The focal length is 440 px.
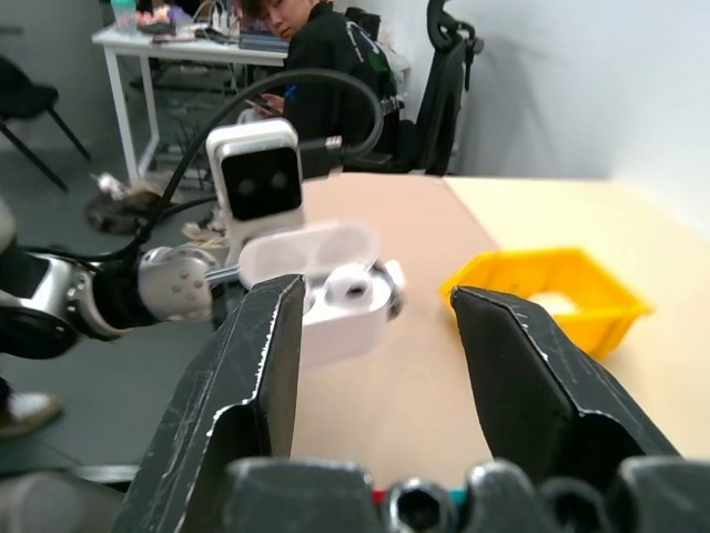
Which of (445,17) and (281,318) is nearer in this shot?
(281,318)

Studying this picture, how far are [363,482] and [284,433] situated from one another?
0.03 meters

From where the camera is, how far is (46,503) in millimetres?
378

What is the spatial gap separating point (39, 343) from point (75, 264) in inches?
2.42

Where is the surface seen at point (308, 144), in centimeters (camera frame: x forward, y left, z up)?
(23.5, 2.2, 6.5)

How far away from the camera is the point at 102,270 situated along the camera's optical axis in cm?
31.9

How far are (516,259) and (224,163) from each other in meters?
0.36

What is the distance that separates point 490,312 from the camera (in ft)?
0.27

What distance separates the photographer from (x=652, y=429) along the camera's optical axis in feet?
0.19

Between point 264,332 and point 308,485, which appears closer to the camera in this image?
point 308,485

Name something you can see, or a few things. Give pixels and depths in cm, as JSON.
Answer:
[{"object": "earbud", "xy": [351, 285], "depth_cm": 15.0}]

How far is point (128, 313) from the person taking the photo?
0.32 metres

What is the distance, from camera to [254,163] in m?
0.21

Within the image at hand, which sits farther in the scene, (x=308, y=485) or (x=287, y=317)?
(x=287, y=317)

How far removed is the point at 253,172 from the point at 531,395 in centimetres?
18.2

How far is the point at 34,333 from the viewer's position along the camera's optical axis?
12.09 inches

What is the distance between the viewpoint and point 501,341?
0.08 metres

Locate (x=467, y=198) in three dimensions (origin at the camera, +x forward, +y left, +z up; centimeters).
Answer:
(77.7, -21.0, 11.9)
